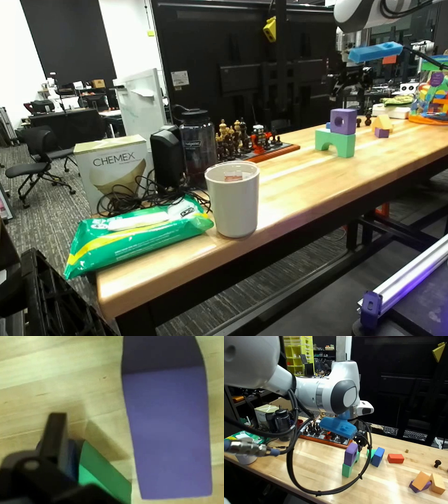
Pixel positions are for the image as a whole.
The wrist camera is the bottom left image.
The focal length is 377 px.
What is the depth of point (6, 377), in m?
0.34
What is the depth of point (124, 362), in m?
0.17
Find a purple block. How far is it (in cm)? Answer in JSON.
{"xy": [168, 407], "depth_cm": 16.8}
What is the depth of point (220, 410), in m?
0.34
